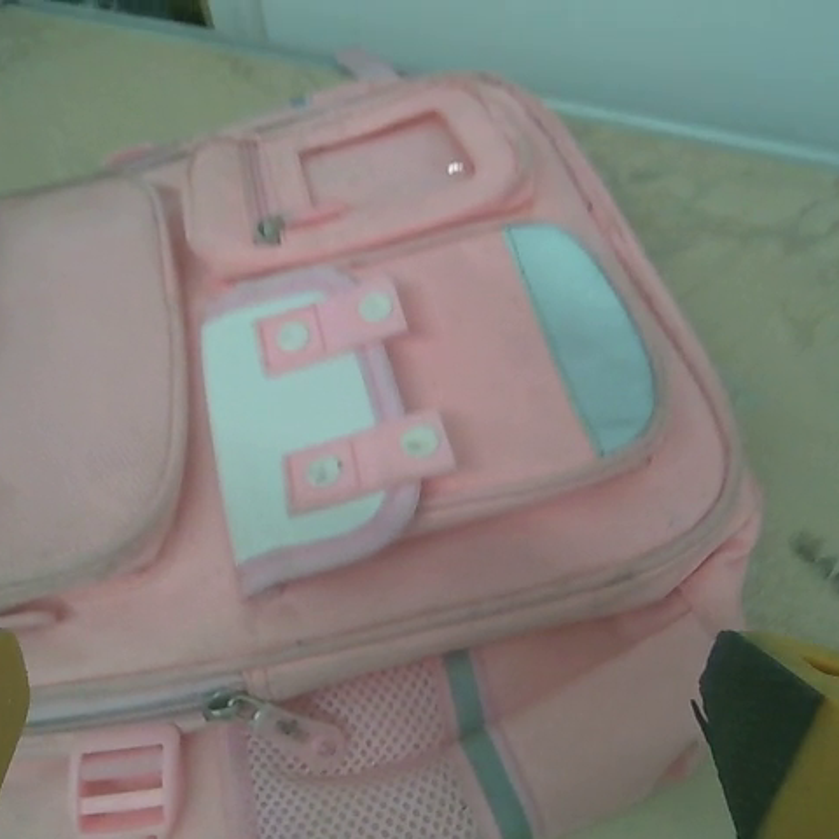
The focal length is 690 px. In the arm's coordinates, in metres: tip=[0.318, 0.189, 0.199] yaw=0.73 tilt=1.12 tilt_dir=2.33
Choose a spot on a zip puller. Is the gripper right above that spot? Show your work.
Zip puller: at (243, 714)
Spot straight below the gripper: (402, 806)
Gap right in the picture ≈ -0.046 m
Gap up in the picture ≈ 0.024 m
Picture right, in the arm's axes = (cos(yaw), sin(yaw)) = (cos(0.73), sin(0.73)) = (0.745, 0.667)
Picture up, in the arm's axes = (-sin(yaw), cos(yaw)) = (-0.667, 0.745)
Move = gap right × picture right + gap up × picture up = -0.046 × (0.745, 0.667) + 0.024 × (-0.667, 0.745) = (-0.050, -0.013) m
New position = tip + move = (0.318, 0.189) + (-0.050, -0.013) = (0.268, 0.176) m
Distance to move = √((-0.050)² + (-0.013)²) = 0.052 m
Lined up (within 0.02 m)? 0.052 ≥ 0.02, so no
